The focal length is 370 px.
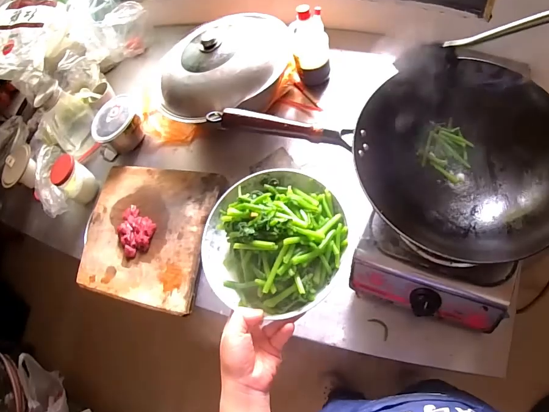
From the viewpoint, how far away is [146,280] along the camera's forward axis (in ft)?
2.50

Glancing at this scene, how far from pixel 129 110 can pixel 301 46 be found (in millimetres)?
456

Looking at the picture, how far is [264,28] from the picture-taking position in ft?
2.53

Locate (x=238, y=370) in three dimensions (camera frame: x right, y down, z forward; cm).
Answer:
(-5.1, 18.3, 40.0)

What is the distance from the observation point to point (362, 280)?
2.023 ft

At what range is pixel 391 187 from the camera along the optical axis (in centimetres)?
51.1

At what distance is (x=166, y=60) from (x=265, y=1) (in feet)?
1.03

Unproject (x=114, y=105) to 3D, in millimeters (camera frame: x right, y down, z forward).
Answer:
(-434, -257, 893)

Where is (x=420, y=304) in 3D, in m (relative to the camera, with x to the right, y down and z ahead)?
(0.232, 0.161, 0.559)

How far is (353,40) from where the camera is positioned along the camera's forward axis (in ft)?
2.91

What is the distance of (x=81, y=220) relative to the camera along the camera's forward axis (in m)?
0.89

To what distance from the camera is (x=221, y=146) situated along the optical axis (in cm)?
87.9

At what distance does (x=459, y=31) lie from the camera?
2.498ft

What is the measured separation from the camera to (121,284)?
77.7 centimetres
